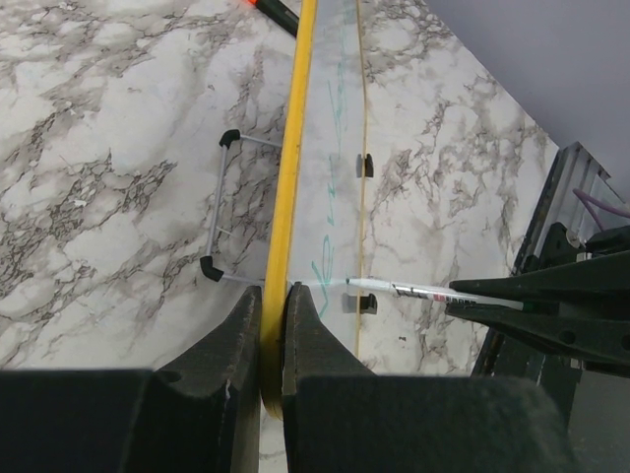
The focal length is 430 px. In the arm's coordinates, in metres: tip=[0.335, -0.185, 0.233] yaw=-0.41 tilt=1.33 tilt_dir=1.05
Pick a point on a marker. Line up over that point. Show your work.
Marker: pixel (442, 295)
Going straight down, the gripper lands at: (170, 375)
Offset right in the image ≈ 0.159 m
Offset up in the image ≈ 0.045 m
Image right, in the arm's axes = (cos(yaw), sin(yaw)) = (cos(-0.41), sin(-0.41)) = (0.917, -0.399)
Image up, in the arm's axes = (-sin(yaw), cos(yaw)) = (0.399, 0.917)
Move = offset right × image right + offset up × image up = 0.159 × (0.917, -0.399) + 0.045 × (0.399, 0.917) = (0.164, -0.022) m
Goal = tip + move = (0.335, -0.185) + (0.164, -0.022) = (0.499, -0.207) m
Distance to move = √(0.164² + (-0.022)²) = 0.165 m
Already lined up (within 0.02 m)? 0.165 ≥ 0.02, so no
